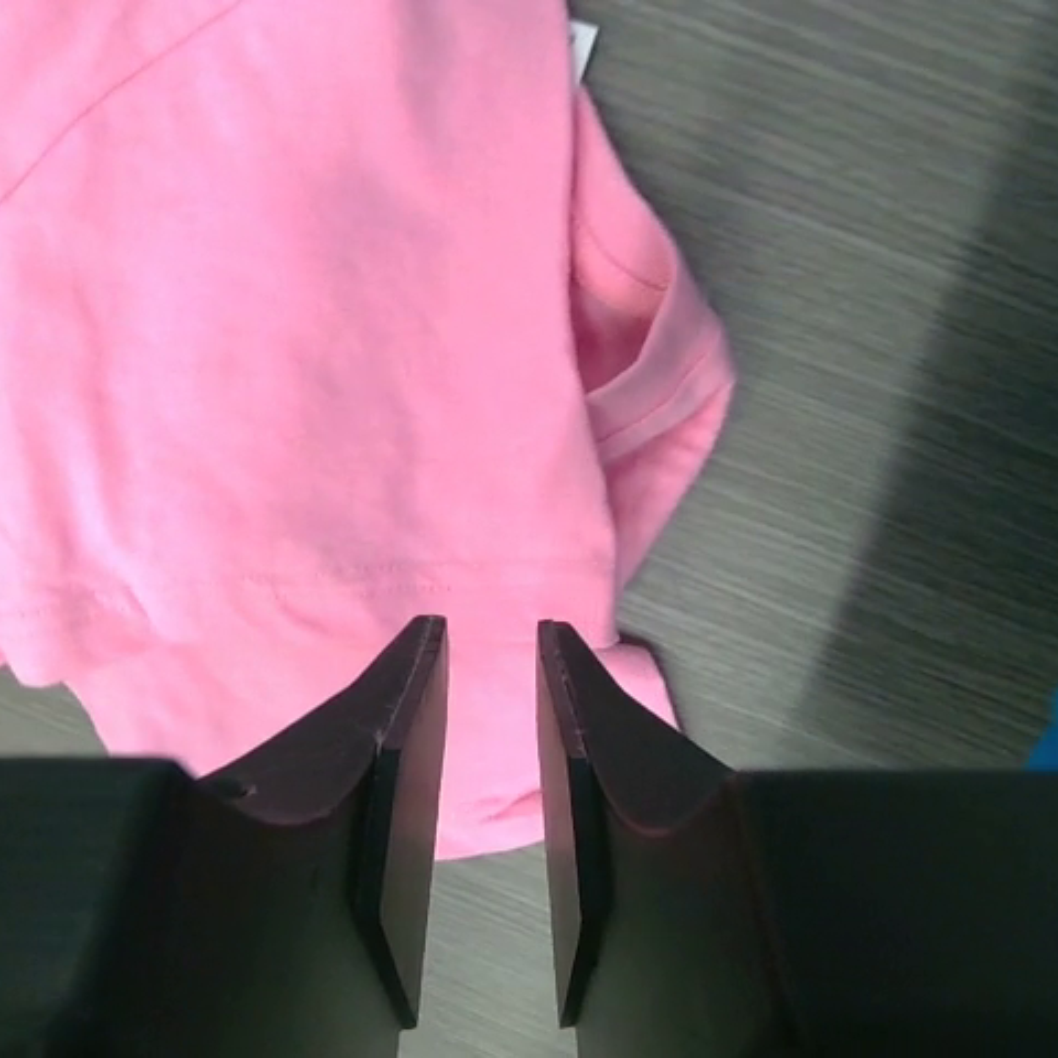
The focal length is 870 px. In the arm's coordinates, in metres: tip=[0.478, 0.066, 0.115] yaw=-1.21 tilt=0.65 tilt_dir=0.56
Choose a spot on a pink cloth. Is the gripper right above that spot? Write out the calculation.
Pink cloth: pixel (243, 336)
Going straight down, the gripper lands at: (536, 530)
Offset right in the picture ≈ -0.078 m
Offset up in the picture ≈ 0.048 m
Picture right, in the arm's axes = (cos(yaw), sin(yaw)) = (cos(-1.21), sin(-1.21)) = (0.353, -0.936)
Picture up, in the arm's axes = (-sin(yaw), cos(yaw)) = (0.936, 0.353)
Move = offset right · picture right + offset up · picture up = -0.078 · (0.353, -0.936) + 0.048 · (0.936, 0.353) = (0.017, 0.090) m
Target = tip + move = (0.478, 0.066) + (0.017, 0.090) = (0.495, 0.156) m
Length of the move = √(0.017² + 0.090²) = 0.092 m
Lined up (within 0.02 m)? 0.092 ≥ 0.02, so no
